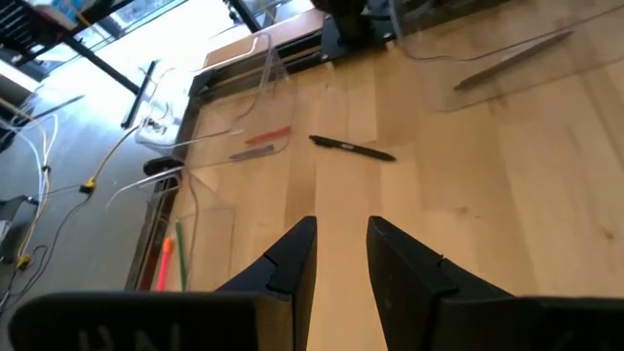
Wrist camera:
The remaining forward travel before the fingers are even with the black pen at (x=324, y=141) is 36.7 centimetres.
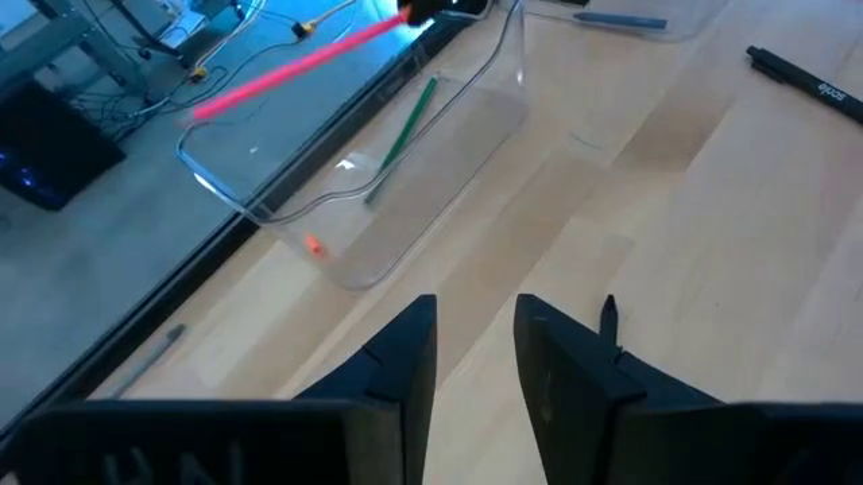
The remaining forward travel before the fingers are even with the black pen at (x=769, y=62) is 26.4 centimetres.
